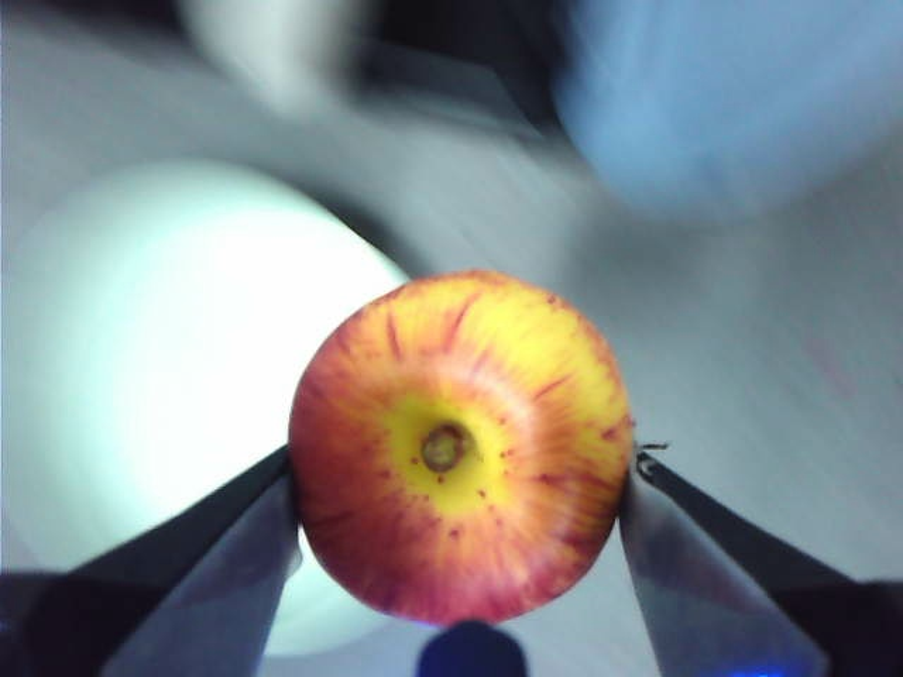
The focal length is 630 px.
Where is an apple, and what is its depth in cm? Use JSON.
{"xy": [462, 423], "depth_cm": 11.4}
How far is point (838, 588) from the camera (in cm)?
7.7
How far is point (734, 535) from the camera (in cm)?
9.5
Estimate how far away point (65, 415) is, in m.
0.300
